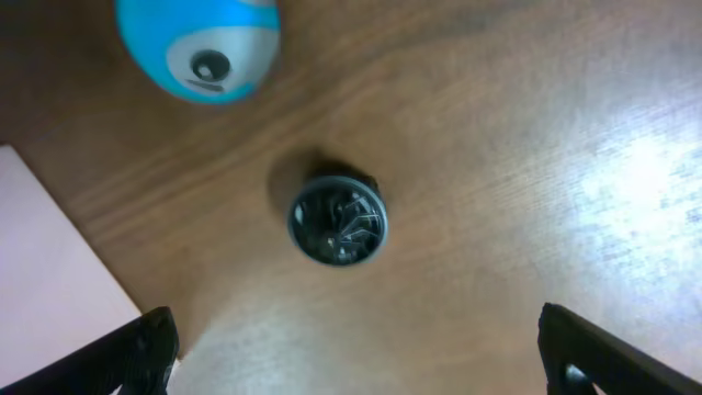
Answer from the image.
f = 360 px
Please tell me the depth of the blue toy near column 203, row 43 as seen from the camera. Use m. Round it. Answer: 0.12 m
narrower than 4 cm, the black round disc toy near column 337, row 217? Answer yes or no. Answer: no
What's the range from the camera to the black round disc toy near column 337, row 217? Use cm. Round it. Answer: 18 cm
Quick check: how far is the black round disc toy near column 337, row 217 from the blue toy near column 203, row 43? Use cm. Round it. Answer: 10 cm
